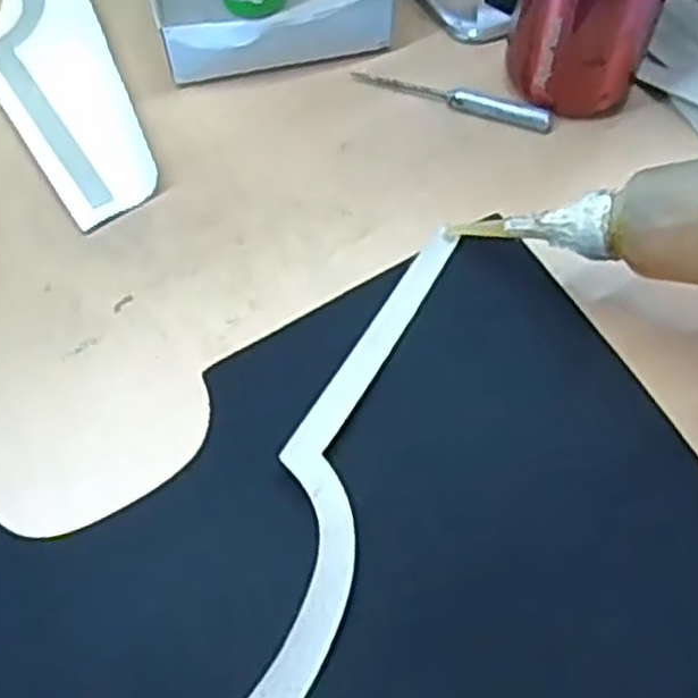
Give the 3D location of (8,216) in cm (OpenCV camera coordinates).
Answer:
(-17.7, -6.9, 44.2)

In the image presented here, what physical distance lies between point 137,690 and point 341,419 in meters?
0.134

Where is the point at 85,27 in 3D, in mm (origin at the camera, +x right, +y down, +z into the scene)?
(-158, -193, 508)

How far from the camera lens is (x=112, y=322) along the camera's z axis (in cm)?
41.5

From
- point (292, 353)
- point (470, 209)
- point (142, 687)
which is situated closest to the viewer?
point (142, 687)

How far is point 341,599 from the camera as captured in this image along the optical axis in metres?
0.347

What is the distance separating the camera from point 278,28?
1.506 ft

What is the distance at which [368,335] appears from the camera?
15.90 inches

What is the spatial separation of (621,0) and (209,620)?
34.4 cm

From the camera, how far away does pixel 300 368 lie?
15.66 inches

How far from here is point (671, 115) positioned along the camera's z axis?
0.474 metres

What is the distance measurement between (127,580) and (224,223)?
0.601 ft

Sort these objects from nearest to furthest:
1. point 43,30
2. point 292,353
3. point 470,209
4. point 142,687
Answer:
point 142,687 → point 292,353 → point 470,209 → point 43,30

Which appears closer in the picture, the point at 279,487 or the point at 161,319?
the point at 279,487

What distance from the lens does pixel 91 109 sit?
1.562 feet

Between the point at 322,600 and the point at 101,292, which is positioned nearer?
the point at 322,600

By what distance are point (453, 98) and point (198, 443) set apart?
23.7cm

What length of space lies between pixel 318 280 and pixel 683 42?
0.258 m

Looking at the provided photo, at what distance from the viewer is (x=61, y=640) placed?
1.135 ft

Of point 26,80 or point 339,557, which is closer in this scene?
point 339,557

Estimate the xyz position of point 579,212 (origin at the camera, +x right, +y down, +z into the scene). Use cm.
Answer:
(10.1, -6.0, 37.9)

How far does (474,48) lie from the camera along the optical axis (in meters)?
0.498

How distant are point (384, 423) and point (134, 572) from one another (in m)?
0.121
